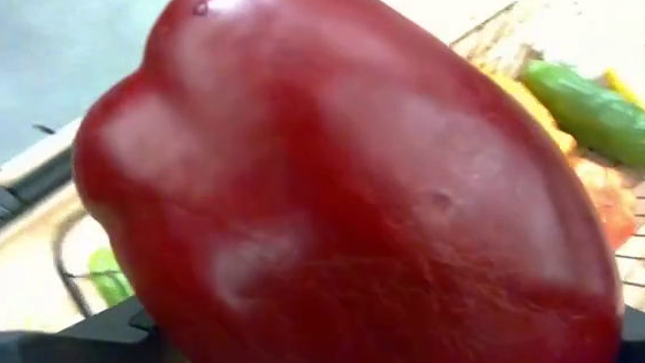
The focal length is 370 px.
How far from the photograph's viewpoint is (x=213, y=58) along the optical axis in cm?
6.1

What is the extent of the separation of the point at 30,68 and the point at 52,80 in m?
0.09

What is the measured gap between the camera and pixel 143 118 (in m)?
0.06

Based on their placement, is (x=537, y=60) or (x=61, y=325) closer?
(x=61, y=325)

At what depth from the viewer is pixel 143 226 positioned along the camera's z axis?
61mm

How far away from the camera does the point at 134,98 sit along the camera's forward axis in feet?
0.21

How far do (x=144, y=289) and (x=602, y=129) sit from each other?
0.40 metres

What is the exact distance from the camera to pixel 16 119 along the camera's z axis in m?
1.20

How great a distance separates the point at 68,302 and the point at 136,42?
1253 mm

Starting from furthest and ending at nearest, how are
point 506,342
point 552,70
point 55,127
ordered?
point 55,127, point 552,70, point 506,342

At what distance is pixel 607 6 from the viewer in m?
0.41

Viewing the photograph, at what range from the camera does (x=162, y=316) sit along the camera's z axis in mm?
59

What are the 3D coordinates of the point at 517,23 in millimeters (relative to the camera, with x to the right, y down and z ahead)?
(207, -167, 398)

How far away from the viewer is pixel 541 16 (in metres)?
0.40

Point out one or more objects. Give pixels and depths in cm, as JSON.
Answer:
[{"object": "red pepper", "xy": [343, 190], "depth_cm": 5.3}]

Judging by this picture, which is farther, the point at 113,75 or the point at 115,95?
the point at 113,75

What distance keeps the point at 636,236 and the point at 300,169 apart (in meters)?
0.41

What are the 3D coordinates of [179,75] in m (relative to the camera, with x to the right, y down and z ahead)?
(-0.024, -0.018, 0.062)
